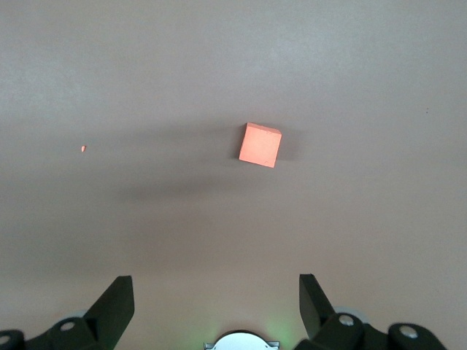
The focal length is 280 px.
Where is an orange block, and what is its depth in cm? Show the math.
Location: (260, 146)
Edges: (256, 163), (265, 126)
Size in pixels = √((265 - 256)² + (163 - 126)²) = 38 px
True size ≈ 6.4 cm
Depth = focal length × true size / size in pixels = 280 × 6.4 / 38 = 47.2 cm
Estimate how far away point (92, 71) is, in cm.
51.3
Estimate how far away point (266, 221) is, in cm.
58.9
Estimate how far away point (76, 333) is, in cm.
9.9
